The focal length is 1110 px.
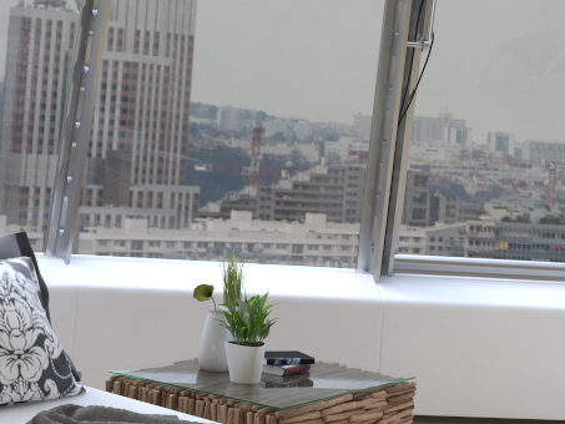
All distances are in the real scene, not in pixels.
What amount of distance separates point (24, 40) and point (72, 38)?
0.26m

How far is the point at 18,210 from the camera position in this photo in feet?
19.3

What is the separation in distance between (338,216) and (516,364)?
1239mm

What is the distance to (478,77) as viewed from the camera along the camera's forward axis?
5.93m

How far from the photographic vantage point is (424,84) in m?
5.92

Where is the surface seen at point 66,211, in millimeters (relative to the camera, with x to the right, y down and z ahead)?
(-1152, -8, 5995)

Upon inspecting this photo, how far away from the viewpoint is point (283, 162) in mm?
6010

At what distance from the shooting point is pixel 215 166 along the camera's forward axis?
19.7 ft

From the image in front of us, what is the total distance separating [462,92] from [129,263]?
2.00 metres

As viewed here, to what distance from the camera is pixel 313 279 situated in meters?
5.90

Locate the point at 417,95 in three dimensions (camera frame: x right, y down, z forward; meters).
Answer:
(0.73, -0.63, 5.94)

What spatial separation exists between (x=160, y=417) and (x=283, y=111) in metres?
2.81

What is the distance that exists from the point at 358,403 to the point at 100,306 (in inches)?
67.7

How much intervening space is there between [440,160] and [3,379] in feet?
10.2

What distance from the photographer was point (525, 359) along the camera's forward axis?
19.1 ft

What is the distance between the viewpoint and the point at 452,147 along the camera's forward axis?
6047mm

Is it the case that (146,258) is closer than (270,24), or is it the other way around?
(270,24)

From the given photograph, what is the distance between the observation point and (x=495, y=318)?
5.79 metres

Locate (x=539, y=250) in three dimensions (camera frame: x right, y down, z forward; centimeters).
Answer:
(146, 22, 628)
